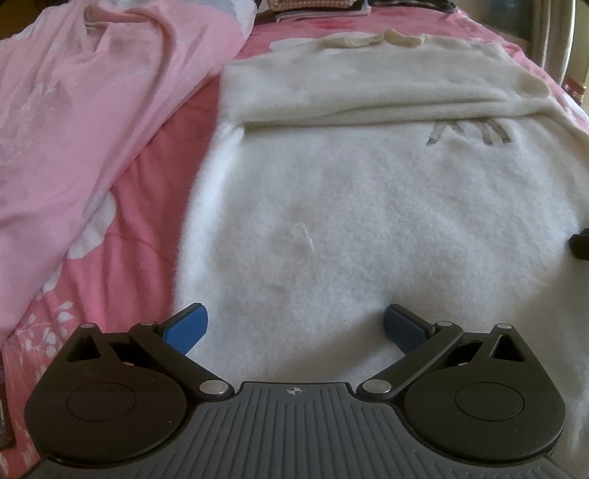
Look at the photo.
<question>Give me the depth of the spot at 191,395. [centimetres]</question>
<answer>It's 6.0 cm away.</answer>
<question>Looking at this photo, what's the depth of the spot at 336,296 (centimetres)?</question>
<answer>That's 15.1 cm.</answer>
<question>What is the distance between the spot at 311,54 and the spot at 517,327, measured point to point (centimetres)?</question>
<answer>38.8 cm</answer>
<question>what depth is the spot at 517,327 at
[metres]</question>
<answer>It's about 0.115 m away.</answer>
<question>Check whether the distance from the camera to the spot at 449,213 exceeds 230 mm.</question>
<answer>no</answer>
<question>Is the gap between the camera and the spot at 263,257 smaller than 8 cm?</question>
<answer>no</answer>
